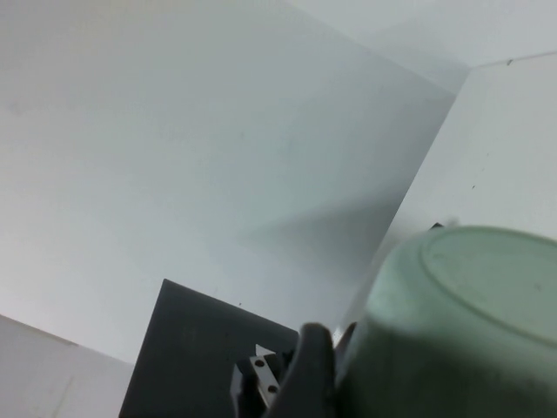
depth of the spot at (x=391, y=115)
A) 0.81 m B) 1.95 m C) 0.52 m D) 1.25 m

D

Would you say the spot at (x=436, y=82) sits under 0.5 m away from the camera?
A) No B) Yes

A

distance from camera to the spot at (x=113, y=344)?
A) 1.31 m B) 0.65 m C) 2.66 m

A

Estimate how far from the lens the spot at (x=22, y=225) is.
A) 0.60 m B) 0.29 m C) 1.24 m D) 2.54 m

C

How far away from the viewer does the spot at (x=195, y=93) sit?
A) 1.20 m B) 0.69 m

A

